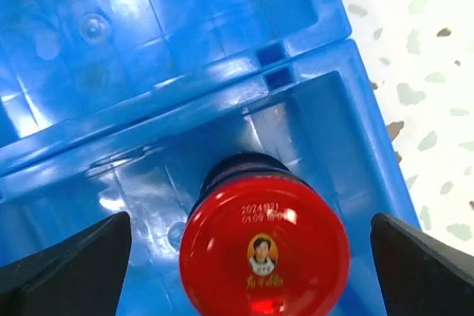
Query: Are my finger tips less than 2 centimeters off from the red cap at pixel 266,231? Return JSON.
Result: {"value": true}
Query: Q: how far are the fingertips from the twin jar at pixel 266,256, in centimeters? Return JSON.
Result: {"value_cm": 1.6}
